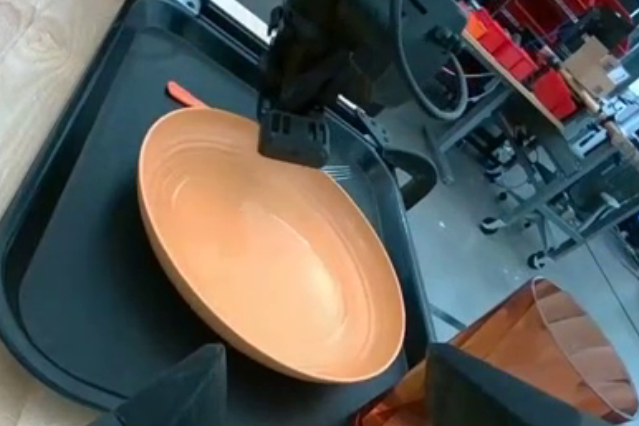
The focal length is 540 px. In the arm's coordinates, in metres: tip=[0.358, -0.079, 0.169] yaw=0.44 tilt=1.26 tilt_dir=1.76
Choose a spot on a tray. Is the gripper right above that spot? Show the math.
Tray: pixel (95, 320)
Going straight down, the gripper lands: below the picture
Offset right in the picture ≈ -0.007 m
Offset up in the picture ≈ 0.126 m
Picture right, in the arm's axes = (cos(yaw), sin(yaw)) = (cos(0.44), sin(0.44)) = (0.905, 0.426)
Picture up, in the arm's axes = (-sin(yaw), cos(yaw)) = (-0.426, 0.905)
Move = offset right · picture right + offset up · picture up = -0.007 · (0.905, 0.426) + 0.126 · (-0.426, 0.905) = (-0.060, 0.111) m
Goal = tip + move = (0.358, -0.079) + (-0.060, 0.111) = (0.298, 0.032) m
Distance to move = √((-0.060)² + 0.111²) = 0.126 m
Lined up (within 0.02 m)? 0.126 ≥ 0.02, so no
